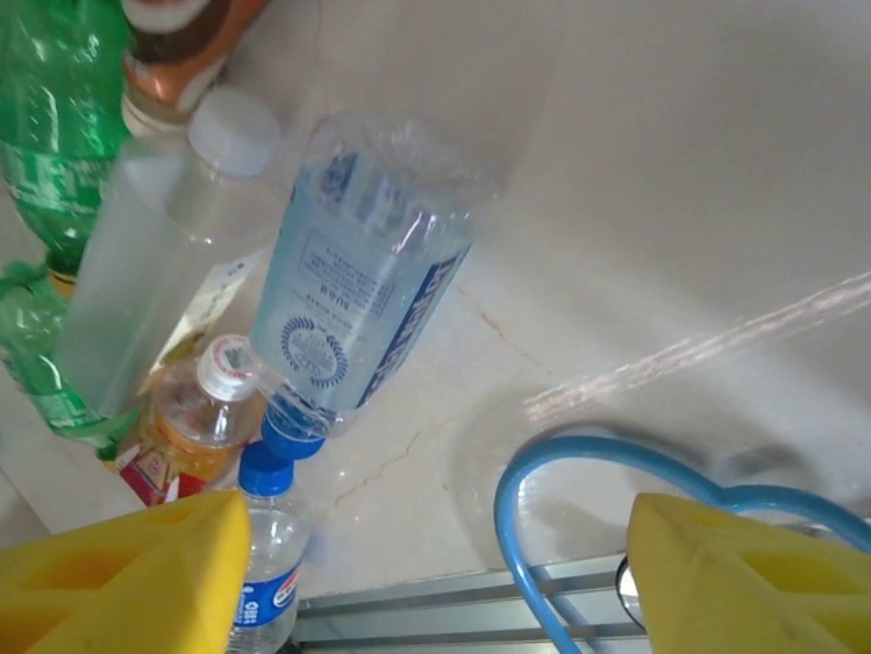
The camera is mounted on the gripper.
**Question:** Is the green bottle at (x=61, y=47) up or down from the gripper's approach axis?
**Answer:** Go up.

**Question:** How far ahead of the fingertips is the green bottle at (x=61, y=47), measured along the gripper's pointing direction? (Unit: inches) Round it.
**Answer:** It's 7 in.

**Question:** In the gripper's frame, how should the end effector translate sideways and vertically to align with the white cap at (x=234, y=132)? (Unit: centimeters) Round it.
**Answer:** It's 8 cm left and 5 cm up.

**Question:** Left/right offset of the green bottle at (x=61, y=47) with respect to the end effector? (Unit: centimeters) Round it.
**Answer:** It's 15 cm left.

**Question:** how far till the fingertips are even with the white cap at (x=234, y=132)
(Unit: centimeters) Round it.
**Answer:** Roughly 14 cm.

